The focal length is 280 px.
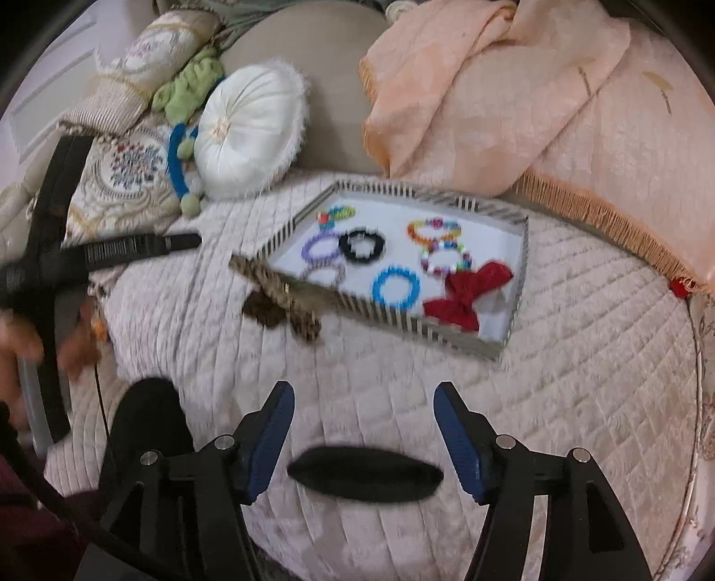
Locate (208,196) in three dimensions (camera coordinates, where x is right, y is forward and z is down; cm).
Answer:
(-40.8, 61.5, -32.8)

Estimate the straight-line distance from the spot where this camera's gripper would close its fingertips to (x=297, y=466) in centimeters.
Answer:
8.8

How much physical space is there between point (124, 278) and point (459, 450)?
780mm

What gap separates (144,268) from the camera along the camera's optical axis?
0.505 m

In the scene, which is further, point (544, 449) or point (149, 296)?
point (149, 296)

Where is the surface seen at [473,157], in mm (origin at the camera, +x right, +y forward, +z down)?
(189, 372, -265)

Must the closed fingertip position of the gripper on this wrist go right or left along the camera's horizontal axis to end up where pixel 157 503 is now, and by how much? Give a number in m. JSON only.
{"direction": "left", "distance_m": 0.054}

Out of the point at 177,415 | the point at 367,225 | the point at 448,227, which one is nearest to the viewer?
the point at 177,415

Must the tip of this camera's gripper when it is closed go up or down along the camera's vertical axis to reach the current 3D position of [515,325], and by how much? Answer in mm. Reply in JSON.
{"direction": "up", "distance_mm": 28}

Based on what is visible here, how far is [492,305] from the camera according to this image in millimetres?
283

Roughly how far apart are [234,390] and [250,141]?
51.4cm

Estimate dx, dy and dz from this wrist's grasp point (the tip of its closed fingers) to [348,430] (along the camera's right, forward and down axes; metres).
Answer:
(-0.011, 0.100, 0.063)

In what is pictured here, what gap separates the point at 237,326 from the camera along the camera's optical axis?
0.326 metres

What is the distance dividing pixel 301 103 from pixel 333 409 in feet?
1.947

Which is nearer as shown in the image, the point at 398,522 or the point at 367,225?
the point at 398,522

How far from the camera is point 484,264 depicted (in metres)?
0.280

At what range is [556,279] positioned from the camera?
11.38 inches

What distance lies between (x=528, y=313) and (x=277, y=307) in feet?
0.943

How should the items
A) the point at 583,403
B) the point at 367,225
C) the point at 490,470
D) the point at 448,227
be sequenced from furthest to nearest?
the point at 367,225 > the point at 448,227 > the point at 583,403 > the point at 490,470

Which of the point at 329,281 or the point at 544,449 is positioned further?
the point at 329,281

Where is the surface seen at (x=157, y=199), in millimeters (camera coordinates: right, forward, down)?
(-555, 556, -323)

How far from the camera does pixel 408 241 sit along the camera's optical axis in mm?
367

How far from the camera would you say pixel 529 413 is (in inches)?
8.16

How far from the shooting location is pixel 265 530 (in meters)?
0.187

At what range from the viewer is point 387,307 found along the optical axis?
0.863ft

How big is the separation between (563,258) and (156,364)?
0.626 metres

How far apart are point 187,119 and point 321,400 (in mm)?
914
